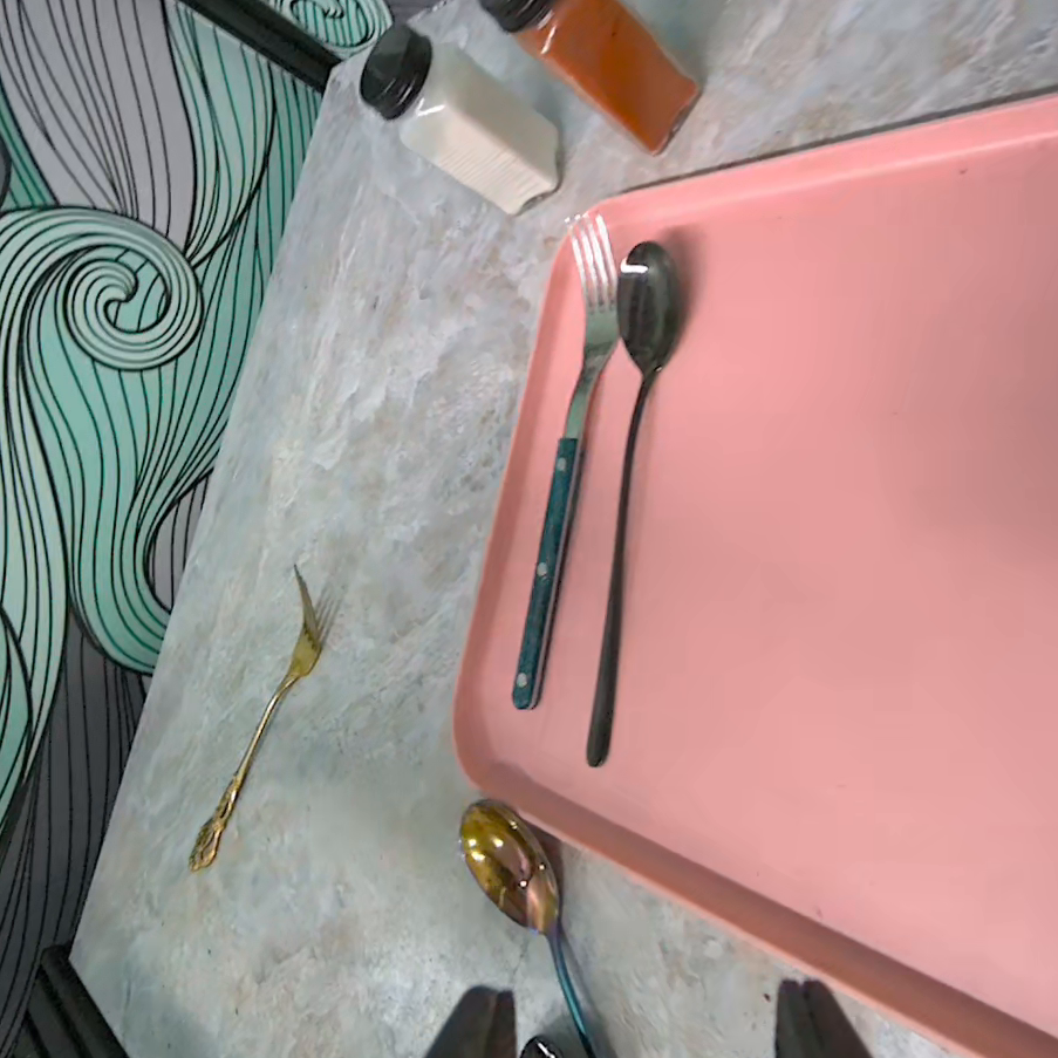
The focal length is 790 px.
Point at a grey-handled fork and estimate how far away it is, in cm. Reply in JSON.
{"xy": [592, 243], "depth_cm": 37.4}
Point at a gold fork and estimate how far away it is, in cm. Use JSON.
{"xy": [311, 619], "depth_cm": 47.6}
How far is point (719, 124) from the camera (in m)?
0.371
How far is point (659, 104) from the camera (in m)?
0.379
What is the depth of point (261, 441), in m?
0.559
